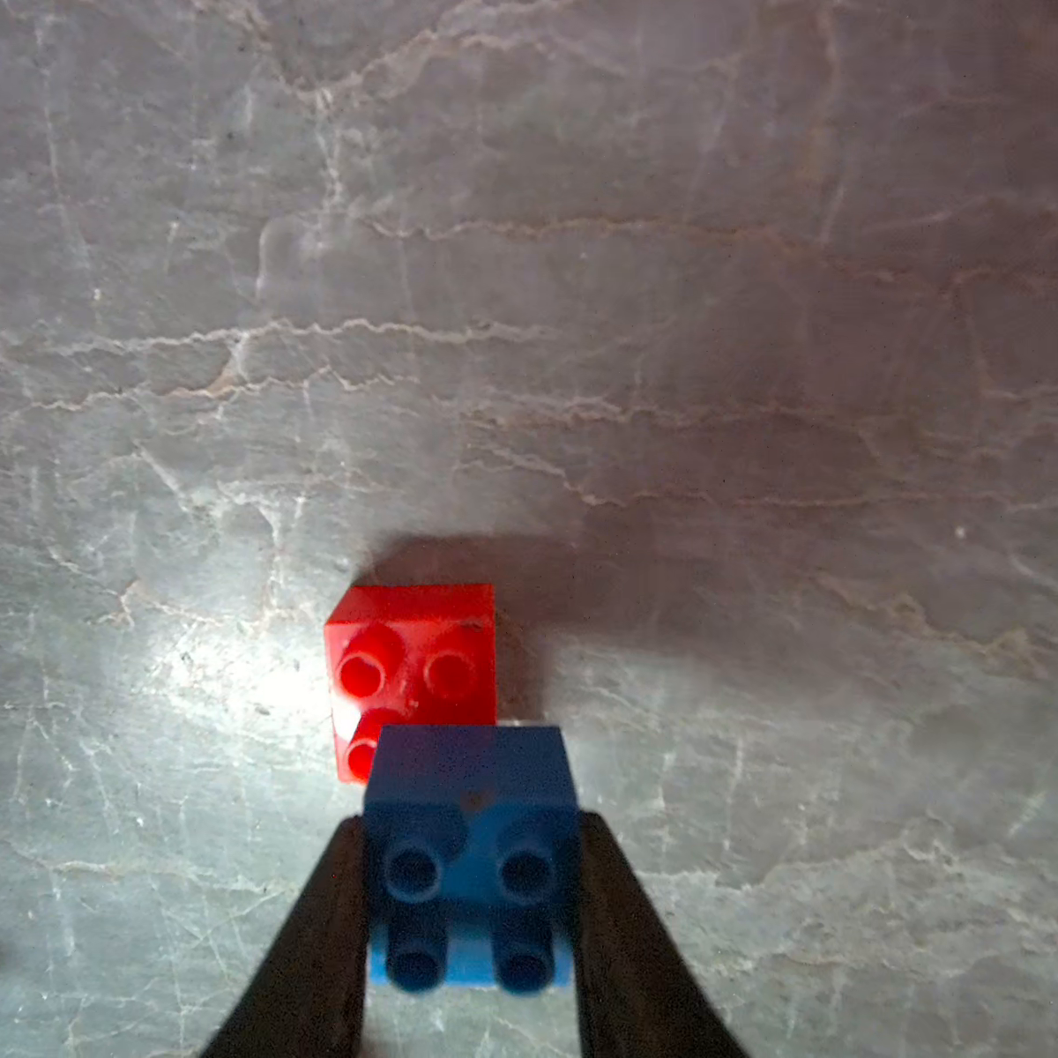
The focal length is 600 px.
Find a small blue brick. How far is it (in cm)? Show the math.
Pixel: (470, 806)
Opposite edges: (368, 858), (578, 861)
Size in pixels = sqrt((578 - 368)^2 + (861 - 858)^2) = 210 px
Real size ≈ 3.1 cm
Distance = focal length * real size / size in pixels = 600 * 3.1 / 210 = 8.9 cm
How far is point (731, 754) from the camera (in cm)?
13.1
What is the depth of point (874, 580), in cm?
12.1
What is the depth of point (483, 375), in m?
0.118
